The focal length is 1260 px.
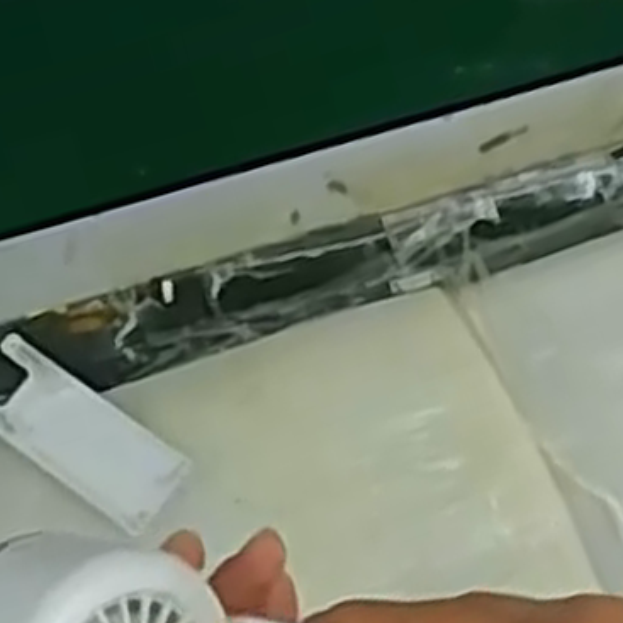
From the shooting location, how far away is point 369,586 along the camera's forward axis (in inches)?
20.87

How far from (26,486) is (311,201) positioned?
0.187 meters

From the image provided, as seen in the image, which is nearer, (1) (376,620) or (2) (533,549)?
(1) (376,620)

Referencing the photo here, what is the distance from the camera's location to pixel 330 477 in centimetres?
54.5

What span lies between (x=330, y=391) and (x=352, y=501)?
1.95 inches

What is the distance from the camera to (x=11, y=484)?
0.544 meters

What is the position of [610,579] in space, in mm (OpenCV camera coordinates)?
(126, 112, 537)

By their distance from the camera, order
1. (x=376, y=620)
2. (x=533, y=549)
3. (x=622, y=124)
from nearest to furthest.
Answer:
(x=376, y=620)
(x=533, y=549)
(x=622, y=124)

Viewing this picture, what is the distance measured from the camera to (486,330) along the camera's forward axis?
1.879 ft

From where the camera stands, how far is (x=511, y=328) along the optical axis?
22.56 inches

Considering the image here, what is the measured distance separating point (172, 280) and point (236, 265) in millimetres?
32

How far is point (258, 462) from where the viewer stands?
0.545 m

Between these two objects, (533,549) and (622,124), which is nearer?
(533,549)

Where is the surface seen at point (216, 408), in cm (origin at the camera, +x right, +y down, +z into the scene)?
(-4.1, 4.2, 55.5)

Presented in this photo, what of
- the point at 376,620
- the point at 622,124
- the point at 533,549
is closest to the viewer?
the point at 376,620

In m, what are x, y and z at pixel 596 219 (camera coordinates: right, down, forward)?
(0.135, -0.044, 0.594)

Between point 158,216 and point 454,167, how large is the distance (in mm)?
145

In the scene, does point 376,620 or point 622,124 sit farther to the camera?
point 622,124

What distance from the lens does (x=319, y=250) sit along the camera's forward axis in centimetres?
59.8

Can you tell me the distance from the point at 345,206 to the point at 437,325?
76 millimetres

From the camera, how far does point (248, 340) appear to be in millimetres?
577

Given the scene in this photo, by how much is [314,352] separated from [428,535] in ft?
0.311

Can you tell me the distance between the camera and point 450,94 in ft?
2.088
